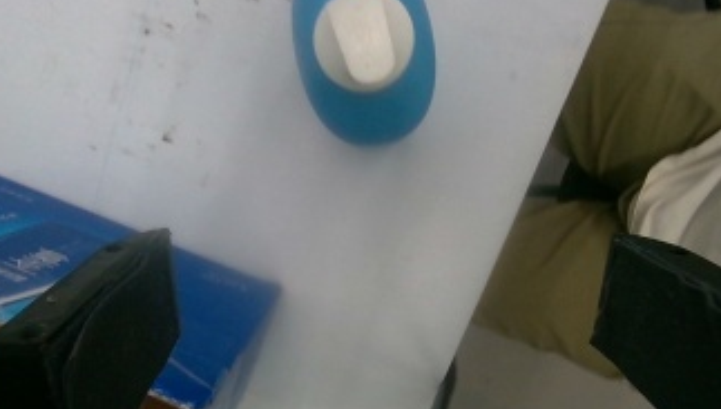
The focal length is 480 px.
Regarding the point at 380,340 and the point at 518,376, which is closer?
the point at 380,340

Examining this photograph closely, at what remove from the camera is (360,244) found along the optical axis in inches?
14.07

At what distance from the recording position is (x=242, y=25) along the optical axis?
1.111ft

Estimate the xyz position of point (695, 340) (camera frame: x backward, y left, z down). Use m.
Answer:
(-0.074, -0.050, 0.021)

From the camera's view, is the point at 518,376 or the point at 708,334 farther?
the point at 518,376

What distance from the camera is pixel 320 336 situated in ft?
1.205

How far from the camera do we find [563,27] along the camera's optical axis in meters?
0.335

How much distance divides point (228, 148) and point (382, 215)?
12.3cm

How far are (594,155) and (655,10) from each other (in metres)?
0.141

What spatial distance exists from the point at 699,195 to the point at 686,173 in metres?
0.024

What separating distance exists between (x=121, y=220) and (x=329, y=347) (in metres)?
0.186

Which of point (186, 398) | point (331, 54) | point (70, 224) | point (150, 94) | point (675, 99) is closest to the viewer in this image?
point (331, 54)

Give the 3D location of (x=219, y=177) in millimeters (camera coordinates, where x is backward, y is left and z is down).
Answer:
(-353, 104, -20)

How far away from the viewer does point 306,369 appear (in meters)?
0.371

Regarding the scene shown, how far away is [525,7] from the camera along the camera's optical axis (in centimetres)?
33.4

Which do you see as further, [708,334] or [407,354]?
[407,354]

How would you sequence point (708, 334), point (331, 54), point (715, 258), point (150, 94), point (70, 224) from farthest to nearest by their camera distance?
1. point (715, 258)
2. point (150, 94)
3. point (70, 224)
4. point (331, 54)
5. point (708, 334)

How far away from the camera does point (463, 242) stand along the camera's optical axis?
0.356 m

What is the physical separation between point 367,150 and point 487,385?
32.85 inches

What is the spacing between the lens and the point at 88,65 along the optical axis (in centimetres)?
34.4

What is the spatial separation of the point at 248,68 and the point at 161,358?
0.287 meters

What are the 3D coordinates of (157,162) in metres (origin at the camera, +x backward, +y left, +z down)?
(-0.352, 0.151, -0.032)

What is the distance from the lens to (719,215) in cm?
41.8
